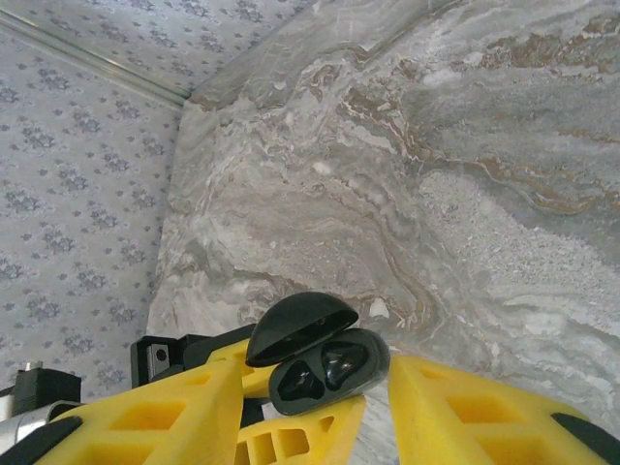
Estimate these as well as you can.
Operator: which of the surface at (548, 334) and the case @ (330, 373) does the camera see from farther away
Robot: surface at (548, 334)
Operator: Depth reading at the surface at (73, 234) (millimeters)? Digits only.
Robot: 675
Operator: How much distance separates the camera from the surface at (231, 281) (millimeters)? Digits only.
Robot: 527
Operator: nearer the camera? the surface at (73, 264) or the surface at (349, 50)
Robot: surface at (349, 50)
Operator: Given the surface at (313, 216) and the surface at (434, 445), return the one closer to the camera.
Robot: surface at (434, 445)
